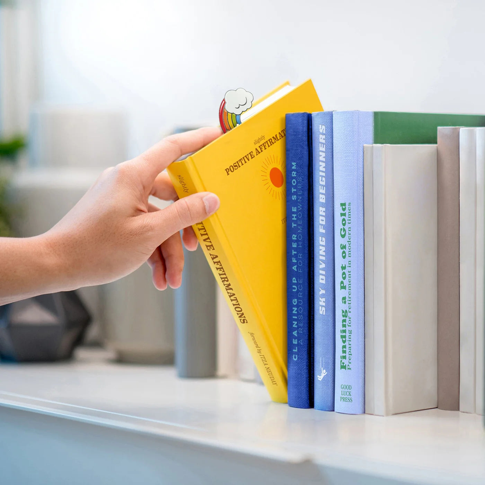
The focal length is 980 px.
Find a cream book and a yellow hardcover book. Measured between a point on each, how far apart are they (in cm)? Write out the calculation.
Cream book: at (400, 278), depth: about 75.5 cm
Yellow hardcover book: at (249, 225), depth: about 77.4 cm
Difference across the image: about 12.3 cm
Depth difference = 77.4 - 75.5 = 1.9 cm
Distance = sqrt(difference across the image^2 + depth difference^2) = sqrt(12.3^2 + 1.9^2) = 12.4 cm
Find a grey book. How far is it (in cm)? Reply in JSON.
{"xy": [449, 268], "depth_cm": 76.8}
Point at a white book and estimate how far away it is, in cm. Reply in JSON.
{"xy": [467, 270], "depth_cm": 75.8}
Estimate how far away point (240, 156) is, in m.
0.767
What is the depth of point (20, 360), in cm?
100.4
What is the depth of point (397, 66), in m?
0.920
